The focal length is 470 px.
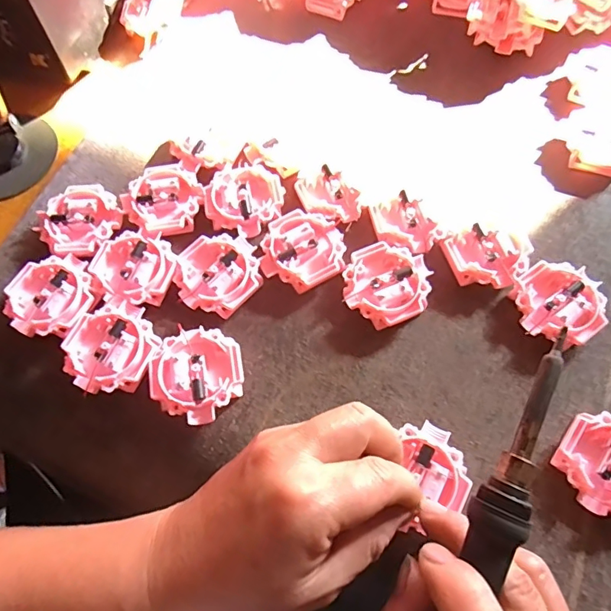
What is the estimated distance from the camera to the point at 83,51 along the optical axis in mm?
377

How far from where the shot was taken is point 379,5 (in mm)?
410

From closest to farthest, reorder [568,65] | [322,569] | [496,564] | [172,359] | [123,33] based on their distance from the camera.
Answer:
[496,564]
[322,569]
[172,359]
[568,65]
[123,33]

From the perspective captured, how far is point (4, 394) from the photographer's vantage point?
29.2cm

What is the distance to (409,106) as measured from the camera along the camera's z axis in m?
0.36

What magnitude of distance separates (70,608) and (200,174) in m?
0.26

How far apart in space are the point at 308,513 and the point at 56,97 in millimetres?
383

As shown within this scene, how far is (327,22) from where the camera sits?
401 millimetres

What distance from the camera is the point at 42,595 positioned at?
8.30 inches

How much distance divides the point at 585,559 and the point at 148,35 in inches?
19.23

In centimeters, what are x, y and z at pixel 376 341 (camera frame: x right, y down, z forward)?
(4.4, 2.3, 28.8)

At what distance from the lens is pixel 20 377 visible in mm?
287

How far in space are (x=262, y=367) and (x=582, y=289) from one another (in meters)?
0.20

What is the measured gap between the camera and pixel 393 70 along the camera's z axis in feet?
1.25

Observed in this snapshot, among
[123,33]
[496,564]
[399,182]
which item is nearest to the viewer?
[496,564]

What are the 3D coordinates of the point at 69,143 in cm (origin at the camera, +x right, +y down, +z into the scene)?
(-18.3, -12.6, 36.0)

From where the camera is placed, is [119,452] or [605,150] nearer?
[119,452]

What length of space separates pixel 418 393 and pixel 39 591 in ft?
0.70

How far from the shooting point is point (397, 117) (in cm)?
35.7

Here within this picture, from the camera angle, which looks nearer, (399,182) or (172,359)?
(172,359)

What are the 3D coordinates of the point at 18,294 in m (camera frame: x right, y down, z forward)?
(-0.180, -0.007, 0.292)

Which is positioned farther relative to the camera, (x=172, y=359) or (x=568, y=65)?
(x=568, y=65)

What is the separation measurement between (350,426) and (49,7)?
362mm
